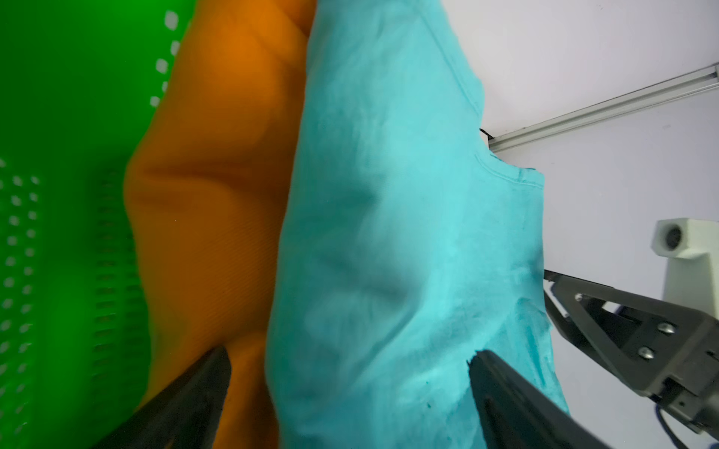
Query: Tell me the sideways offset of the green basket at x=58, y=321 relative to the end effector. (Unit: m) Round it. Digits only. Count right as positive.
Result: -0.15
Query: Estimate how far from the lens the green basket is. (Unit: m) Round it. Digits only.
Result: 0.12
